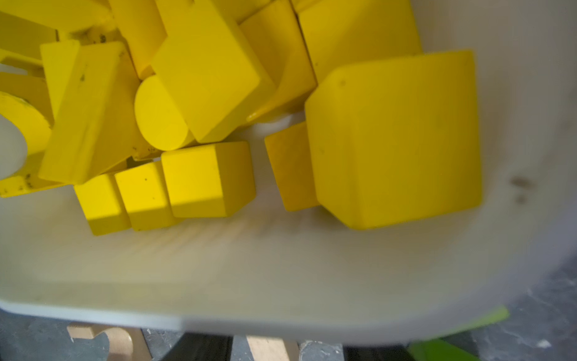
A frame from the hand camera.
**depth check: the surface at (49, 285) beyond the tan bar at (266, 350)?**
no

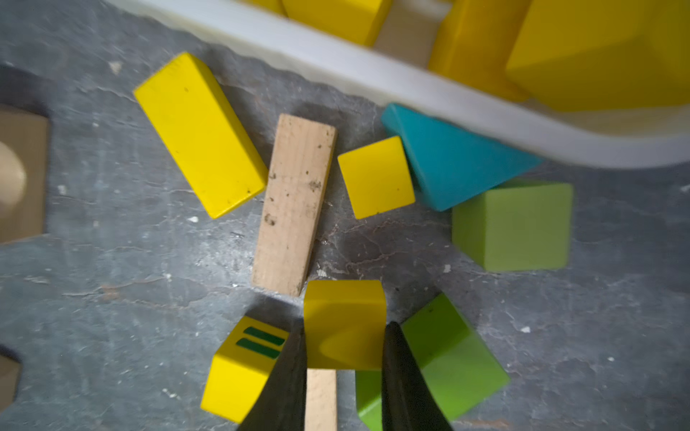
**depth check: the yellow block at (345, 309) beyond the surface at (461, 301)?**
no

